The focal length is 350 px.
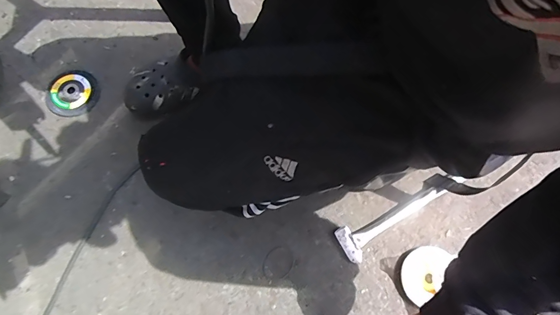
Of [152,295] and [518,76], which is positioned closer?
[518,76]

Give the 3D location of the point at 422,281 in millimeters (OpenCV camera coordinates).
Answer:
(234, 204, 577)

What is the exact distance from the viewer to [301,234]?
612 mm

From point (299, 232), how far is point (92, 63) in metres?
0.520

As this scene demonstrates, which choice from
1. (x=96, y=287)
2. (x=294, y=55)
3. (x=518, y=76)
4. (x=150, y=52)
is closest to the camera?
(x=518, y=76)

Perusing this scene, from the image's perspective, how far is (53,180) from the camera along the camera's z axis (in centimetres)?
61.6

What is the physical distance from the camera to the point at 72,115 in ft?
2.151

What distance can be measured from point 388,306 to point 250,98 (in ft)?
1.353

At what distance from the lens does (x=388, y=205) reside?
630 millimetres

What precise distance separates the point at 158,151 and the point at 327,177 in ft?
0.694

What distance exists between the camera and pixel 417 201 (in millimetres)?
615

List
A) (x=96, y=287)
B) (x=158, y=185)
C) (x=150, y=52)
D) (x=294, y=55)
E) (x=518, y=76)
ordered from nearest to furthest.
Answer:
(x=518, y=76)
(x=294, y=55)
(x=158, y=185)
(x=96, y=287)
(x=150, y=52)

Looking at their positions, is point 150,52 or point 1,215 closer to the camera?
point 1,215

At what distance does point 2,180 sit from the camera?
60.5cm

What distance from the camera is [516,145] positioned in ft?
1.035

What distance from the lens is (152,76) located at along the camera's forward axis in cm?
63.9

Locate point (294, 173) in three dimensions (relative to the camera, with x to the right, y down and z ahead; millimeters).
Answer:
(18, 19, 417)

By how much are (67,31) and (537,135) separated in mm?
806

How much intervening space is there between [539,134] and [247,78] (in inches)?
11.20

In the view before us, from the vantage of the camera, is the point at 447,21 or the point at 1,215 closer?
the point at 447,21

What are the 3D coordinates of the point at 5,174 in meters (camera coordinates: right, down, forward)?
(-0.475, 0.030, 0.609)

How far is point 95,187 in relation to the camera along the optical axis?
620 mm

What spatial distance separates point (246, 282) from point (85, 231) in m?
0.286
